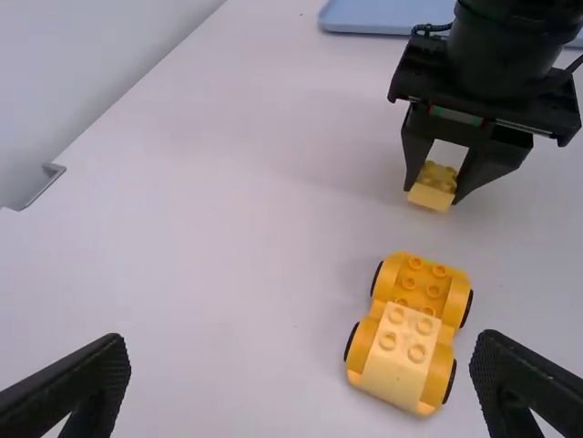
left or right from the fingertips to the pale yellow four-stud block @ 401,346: Right
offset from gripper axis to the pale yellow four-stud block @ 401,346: 5.5 cm to the right, 7.3 cm down
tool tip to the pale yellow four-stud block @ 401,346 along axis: 7.4 cm
